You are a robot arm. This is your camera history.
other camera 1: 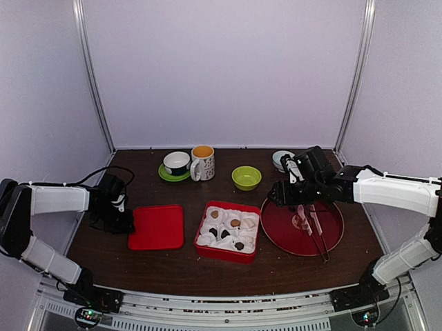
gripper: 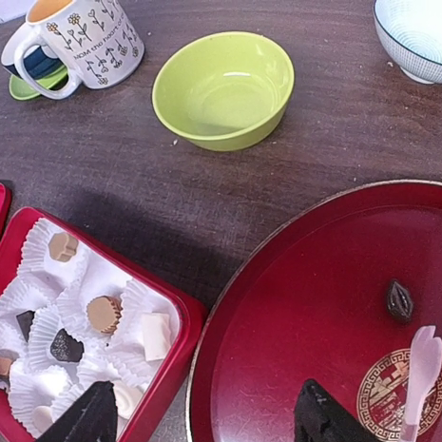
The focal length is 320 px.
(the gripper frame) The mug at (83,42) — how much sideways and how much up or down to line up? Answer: left by 0.11 m; up by 0.14 m
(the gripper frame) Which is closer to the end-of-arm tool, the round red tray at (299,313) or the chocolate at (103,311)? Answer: the round red tray
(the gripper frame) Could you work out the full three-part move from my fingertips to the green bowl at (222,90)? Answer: right by 0.02 m; up by 0.09 m; forward by 0.24 m
